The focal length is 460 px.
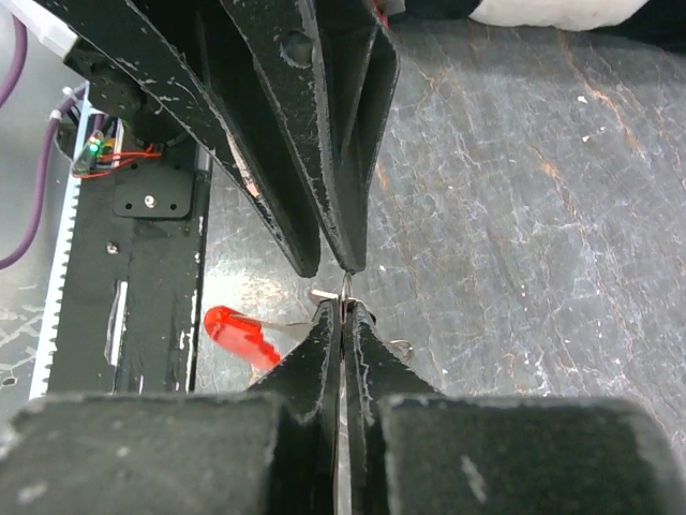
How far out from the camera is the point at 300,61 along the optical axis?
0.363ft

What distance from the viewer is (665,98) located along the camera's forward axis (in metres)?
0.490

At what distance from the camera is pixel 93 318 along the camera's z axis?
0.395 m

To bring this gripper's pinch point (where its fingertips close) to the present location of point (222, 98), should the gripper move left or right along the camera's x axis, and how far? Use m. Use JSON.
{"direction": "left", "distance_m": 0.033}

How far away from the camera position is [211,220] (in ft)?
1.406

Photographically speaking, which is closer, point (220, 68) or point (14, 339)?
point (220, 68)

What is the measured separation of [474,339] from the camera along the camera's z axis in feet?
1.338

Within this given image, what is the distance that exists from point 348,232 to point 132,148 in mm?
356

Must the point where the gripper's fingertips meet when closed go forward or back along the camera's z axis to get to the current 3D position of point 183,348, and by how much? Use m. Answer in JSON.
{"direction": "forward", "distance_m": 0.245}

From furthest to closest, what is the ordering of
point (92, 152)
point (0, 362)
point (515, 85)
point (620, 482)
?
point (515, 85) → point (92, 152) → point (0, 362) → point (620, 482)

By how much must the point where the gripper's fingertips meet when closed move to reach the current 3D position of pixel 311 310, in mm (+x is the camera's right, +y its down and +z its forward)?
(-28, 29, 260)

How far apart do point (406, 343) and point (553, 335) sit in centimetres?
13.4

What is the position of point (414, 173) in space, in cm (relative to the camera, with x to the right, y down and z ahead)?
(7.0, -8.2, 45.2)

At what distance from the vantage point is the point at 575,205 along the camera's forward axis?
449mm

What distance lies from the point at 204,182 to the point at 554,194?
0.339 m

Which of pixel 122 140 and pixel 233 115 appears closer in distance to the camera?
pixel 233 115

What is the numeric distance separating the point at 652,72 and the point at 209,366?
21.61 inches

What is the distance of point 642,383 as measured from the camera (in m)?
0.403

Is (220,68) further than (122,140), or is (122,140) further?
(122,140)

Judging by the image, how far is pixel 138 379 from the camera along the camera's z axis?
1.262 feet

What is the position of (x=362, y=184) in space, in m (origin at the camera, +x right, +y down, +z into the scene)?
(0.007, -0.026, 0.167)

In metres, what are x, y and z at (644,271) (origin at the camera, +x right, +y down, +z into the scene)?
(0.287, 0.014, 0.433)

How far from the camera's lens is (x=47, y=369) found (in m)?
0.382

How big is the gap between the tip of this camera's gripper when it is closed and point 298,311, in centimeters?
26.4

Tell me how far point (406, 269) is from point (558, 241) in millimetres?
151

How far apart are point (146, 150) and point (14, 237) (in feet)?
0.454

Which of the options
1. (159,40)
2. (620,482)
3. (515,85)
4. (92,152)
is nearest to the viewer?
(620,482)
